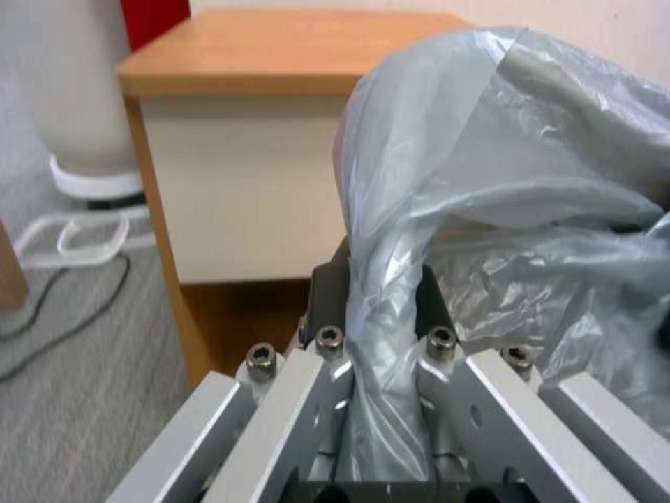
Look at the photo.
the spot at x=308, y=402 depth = 79 millimeters
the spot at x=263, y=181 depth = 312 millimeters
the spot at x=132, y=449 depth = 525 millimeters
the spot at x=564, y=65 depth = 120 millimeters
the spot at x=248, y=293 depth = 659 millimeters
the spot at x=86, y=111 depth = 798 millimeters
